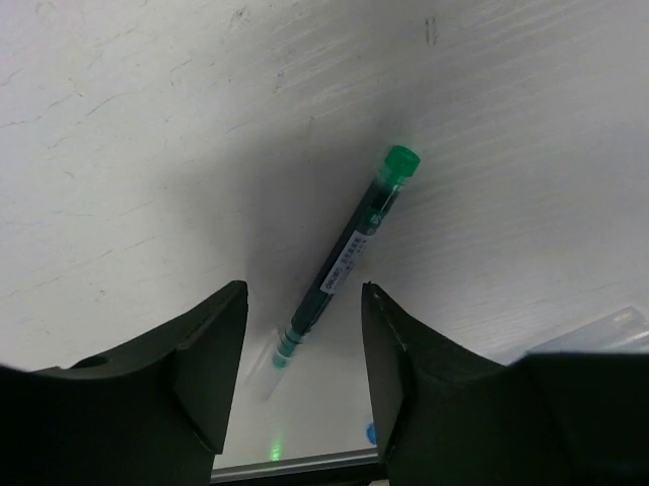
From the camera's viewpoint, the farther of the spot at pixel (15, 358) and the spot at pixel (493, 65) is the spot at pixel (15, 358).
The scene depth at the spot at pixel (201, 190) is 5.3 inches.
The spot at pixel (265, 275) has a depth from the camera of 6.1 inches.
